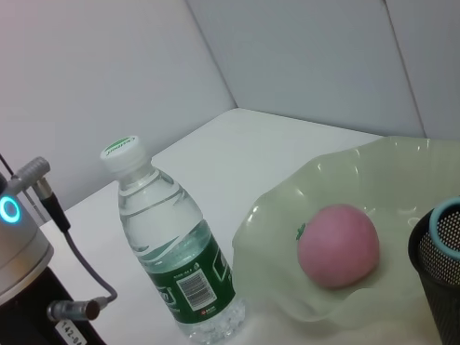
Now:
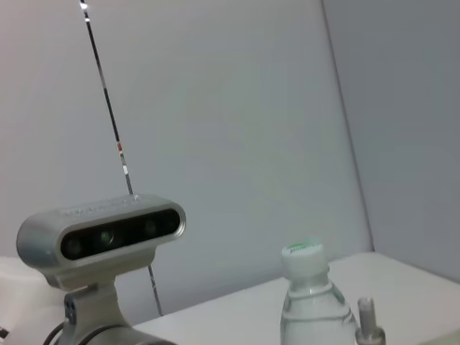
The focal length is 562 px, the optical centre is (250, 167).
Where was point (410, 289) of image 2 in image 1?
[268, 138]
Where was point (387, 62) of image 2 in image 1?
out of view
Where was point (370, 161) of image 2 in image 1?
[210, 20]
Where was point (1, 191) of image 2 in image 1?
out of view
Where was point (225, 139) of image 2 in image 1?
[53, 29]
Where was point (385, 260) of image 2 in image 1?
[247, 114]
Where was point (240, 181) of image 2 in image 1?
[84, 71]
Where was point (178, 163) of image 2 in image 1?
[9, 67]
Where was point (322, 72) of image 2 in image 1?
out of view
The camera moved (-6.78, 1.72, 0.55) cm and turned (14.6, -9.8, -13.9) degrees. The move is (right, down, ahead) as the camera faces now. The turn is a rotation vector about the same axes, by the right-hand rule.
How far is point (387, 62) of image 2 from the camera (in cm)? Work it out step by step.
In image 1: out of view, so can't triangulate
Depth by eye ≈ 75.3 cm
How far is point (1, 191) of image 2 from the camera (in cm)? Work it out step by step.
In image 1: out of view, so can't triangulate
Depth by eye ≈ 79.4 cm
